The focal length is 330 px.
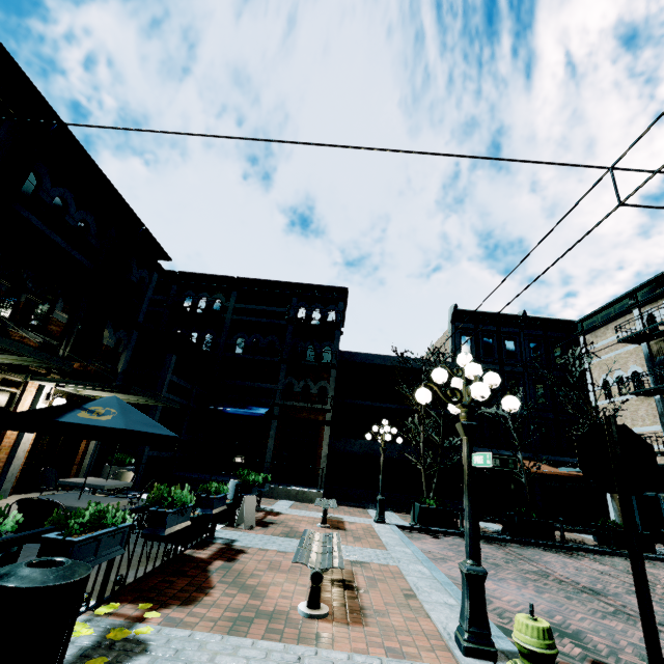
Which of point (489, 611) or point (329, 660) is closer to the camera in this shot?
point (329, 660)

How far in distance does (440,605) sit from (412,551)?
3.52 meters

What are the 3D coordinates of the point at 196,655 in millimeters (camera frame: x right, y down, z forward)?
(-1315, 3139, 3225)

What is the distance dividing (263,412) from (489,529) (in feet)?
37.3

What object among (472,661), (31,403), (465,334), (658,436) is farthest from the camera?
(465,334)

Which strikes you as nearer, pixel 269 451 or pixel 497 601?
pixel 497 601

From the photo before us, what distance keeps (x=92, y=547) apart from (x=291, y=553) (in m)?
4.88

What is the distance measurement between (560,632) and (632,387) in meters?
17.1

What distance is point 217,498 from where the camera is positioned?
6.69 meters

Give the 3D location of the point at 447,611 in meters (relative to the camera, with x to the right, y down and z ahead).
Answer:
(1.73, 4.17, 4.95)

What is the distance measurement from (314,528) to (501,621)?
586cm

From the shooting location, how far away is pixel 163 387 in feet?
47.5

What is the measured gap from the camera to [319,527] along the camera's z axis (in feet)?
33.3

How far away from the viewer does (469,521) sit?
14.3ft

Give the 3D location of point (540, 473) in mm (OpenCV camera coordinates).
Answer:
(12110, 8245, 19328)

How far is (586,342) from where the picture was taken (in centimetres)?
2064

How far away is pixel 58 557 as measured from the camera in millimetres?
2658

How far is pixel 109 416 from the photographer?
17.5 ft

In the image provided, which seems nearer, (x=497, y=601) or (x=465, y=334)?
(x=497, y=601)

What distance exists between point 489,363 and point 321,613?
22.5 m

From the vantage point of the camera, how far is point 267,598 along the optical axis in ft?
15.6

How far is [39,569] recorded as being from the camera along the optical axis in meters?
2.40

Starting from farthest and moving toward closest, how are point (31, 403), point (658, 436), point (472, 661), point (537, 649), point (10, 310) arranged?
point (658, 436) > point (31, 403) > point (10, 310) > point (472, 661) > point (537, 649)
